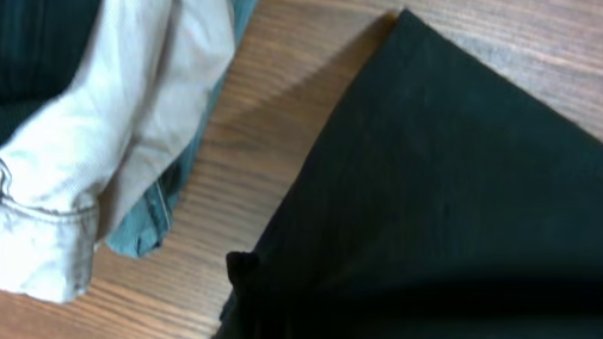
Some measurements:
Query: Let me know the depth of pixel (x=5, y=189). Tell me briefly.
Result: About 5.4 inches.
Query: farther from camera: pixel (x=561, y=1) than pixel (x=56, y=60)? (yes/no)
Result: Yes
Query: camera to pixel (x=151, y=180) distance pls
Tell me briefly.
Result: 7.3 inches or so.
Query: Find the distance between pixel (x=35, y=210) and pixel (x=151, y=180). Tell me briefly.
Result: Somewhere around 2.1 inches.
Query: Camera distance of pixel (x=287, y=156)? Tell me briefly.
Result: 9.1 inches.
Query: distance from pixel (x=5, y=189) to pixel (x=287, y=156)? Tell me briefly.
Result: About 5.5 inches, straight-line.
Query: How far is pixel (x=4, y=211) from where the picture was taken? Tell me briefly.
Result: Somewhere near 5.5 inches.
Query: Report the point-to-point distance between pixel (x=4, y=211) and pixel (x=56, y=60). Tell me briefly.
Result: roughly 2.5 inches
